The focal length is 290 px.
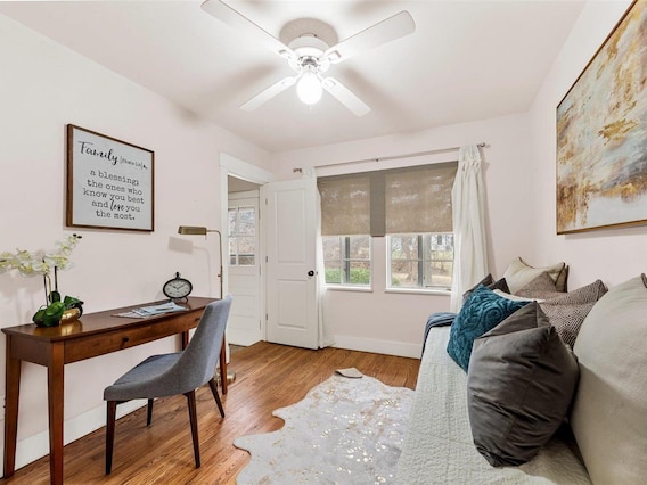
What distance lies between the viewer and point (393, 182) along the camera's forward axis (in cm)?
328

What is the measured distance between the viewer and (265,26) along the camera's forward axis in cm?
170

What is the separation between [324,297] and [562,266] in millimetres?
2397

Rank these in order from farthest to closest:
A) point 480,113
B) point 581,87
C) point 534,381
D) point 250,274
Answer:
1. point 250,274
2. point 480,113
3. point 581,87
4. point 534,381

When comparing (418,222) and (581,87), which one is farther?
(418,222)

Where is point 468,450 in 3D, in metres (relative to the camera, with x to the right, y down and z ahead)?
(0.46, 0.66, 0.90)

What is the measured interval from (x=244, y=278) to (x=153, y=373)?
7.70ft

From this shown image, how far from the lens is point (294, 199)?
11.9 ft

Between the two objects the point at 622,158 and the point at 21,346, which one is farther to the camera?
the point at 21,346

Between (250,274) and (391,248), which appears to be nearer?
(391,248)

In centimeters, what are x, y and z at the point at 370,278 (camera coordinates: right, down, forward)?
(57, 42, 341)

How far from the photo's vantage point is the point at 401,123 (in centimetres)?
297

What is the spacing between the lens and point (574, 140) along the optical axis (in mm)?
1508

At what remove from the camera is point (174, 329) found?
205cm

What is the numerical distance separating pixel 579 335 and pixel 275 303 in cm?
321

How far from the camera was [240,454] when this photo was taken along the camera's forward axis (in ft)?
5.66

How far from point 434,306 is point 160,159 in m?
2.98

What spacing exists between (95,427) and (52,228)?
1355mm

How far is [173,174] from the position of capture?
8.60 ft

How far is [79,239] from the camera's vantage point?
196 centimetres

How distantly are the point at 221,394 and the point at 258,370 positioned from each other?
1.61 ft

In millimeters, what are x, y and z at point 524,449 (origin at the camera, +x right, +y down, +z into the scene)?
(587, 602, 815)

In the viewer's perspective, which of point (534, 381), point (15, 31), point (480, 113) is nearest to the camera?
point (534, 381)
